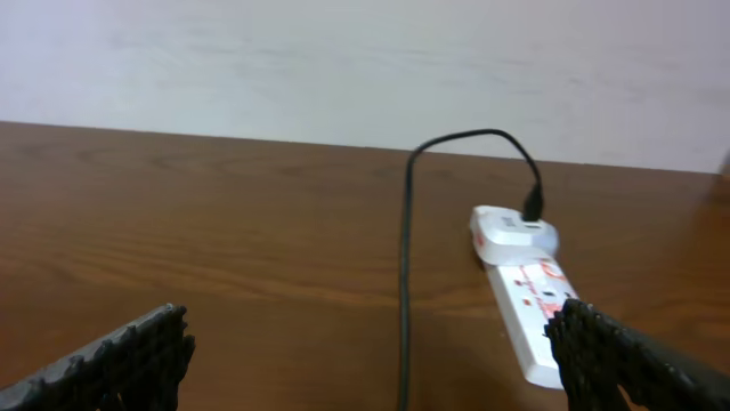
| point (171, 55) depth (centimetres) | 56.0 |
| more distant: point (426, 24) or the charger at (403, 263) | point (426, 24) |
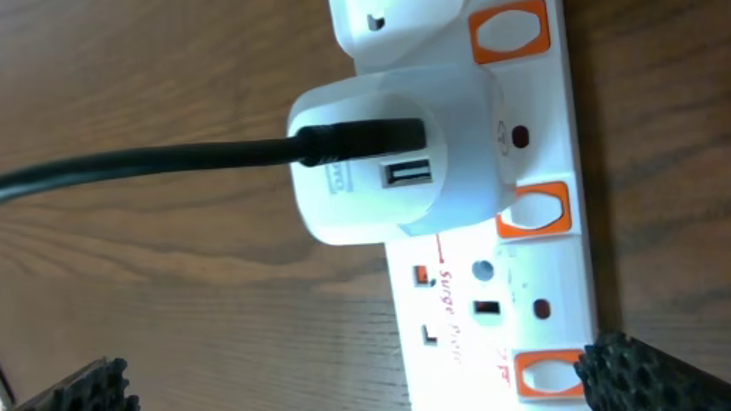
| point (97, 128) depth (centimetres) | 29.9 |
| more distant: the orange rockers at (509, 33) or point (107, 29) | point (107, 29) |
